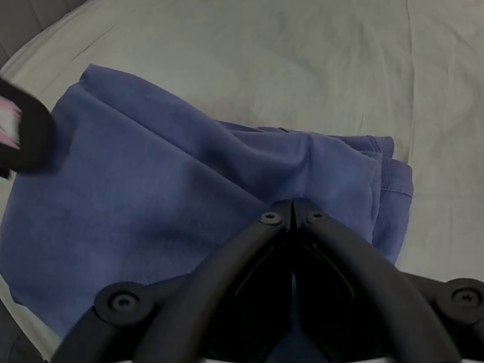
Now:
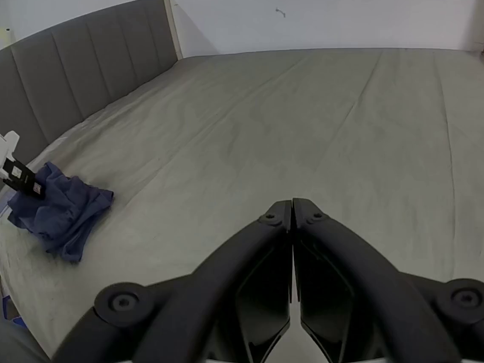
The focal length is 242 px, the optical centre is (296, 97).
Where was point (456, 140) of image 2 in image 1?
out of view
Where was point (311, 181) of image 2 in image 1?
[247, 10]
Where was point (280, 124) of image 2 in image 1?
out of view
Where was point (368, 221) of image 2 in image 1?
[305, 33]
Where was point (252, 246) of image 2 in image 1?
on the gripper
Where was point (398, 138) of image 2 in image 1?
out of view
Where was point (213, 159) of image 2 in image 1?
[154, 13]
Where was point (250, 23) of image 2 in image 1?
out of view
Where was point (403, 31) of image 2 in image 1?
out of view
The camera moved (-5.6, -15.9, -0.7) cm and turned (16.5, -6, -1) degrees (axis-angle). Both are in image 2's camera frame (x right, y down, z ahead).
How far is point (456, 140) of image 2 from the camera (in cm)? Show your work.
Same point in image 1: out of view, so can't triangulate
Depth by eye ≈ 40.0 cm
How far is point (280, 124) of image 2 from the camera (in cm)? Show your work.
Same point in image 1: out of view, so can't triangulate
Depth by eye ≈ 52.6 cm
